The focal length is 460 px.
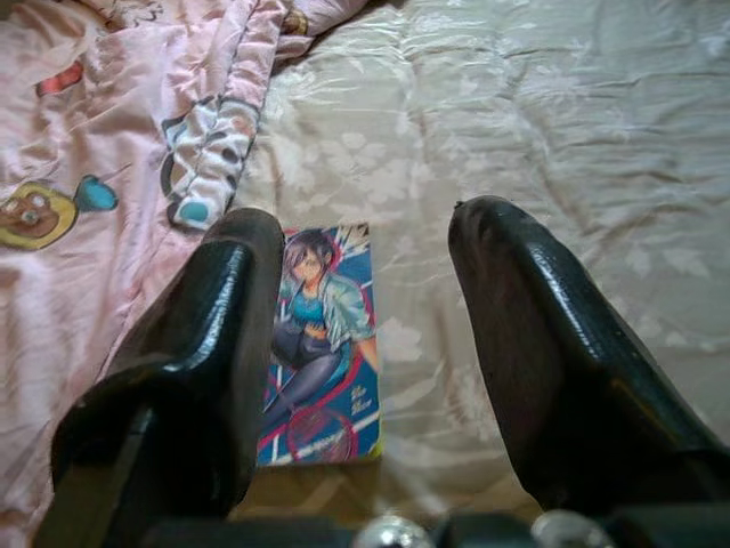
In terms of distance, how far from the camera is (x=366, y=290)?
379 mm

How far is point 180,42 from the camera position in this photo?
0.575 m

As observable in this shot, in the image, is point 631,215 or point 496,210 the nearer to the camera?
point 496,210

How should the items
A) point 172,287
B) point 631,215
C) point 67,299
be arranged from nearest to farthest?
point 172,287 < point 67,299 < point 631,215

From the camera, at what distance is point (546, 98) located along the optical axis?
0.573 meters

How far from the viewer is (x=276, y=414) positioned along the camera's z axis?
31.9cm

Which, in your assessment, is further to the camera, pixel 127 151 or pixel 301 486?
pixel 127 151

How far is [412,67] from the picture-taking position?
0.627 metres

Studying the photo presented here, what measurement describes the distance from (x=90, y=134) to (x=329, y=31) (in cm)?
38.8

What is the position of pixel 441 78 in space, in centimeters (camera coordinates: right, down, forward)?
(10.6, -25.1, 60.8)

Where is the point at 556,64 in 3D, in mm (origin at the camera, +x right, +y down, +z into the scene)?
(266, -277, 622)

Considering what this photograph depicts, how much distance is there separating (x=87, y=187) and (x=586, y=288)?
1.585ft

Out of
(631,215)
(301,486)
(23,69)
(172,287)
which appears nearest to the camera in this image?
(172,287)

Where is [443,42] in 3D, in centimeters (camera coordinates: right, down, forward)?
(11.8, -32.7, 66.4)

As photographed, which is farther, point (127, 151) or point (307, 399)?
point (127, 151)

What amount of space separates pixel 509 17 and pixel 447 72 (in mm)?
192

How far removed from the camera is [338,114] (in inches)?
21.95

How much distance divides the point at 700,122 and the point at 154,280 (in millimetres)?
619

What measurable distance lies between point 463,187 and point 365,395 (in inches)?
9.96

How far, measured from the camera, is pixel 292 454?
303 millimetres

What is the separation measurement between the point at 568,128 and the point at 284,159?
1.091 ft

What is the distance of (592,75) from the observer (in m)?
0.602

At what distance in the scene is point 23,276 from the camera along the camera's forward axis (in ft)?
1.255
